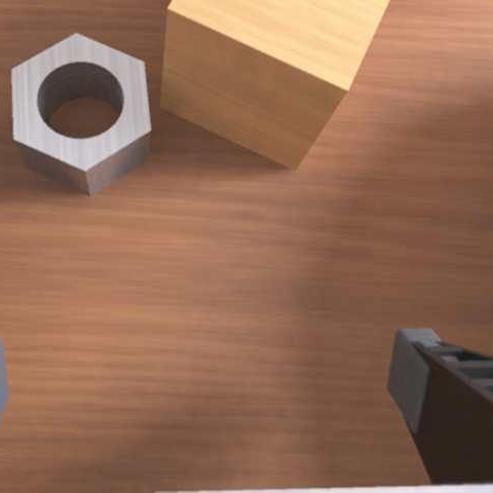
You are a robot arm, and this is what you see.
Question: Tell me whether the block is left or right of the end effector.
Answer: Right.

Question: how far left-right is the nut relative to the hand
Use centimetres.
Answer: 3.6 cm left.

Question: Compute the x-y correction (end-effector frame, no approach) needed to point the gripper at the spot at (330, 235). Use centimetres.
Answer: 4.4 cm right and 1.4 cm up.

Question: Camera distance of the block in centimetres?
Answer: 14.9 cm.

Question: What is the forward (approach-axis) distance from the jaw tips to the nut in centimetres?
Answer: 6.6 cm.

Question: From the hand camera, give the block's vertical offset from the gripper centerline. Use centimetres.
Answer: 6.6 cm up.

